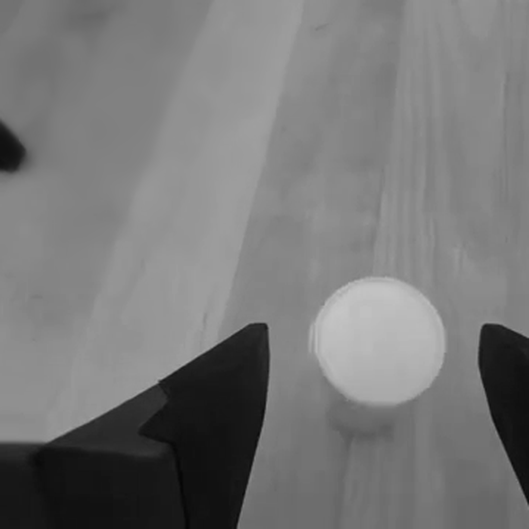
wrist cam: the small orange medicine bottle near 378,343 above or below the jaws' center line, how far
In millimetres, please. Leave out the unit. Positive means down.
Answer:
-11
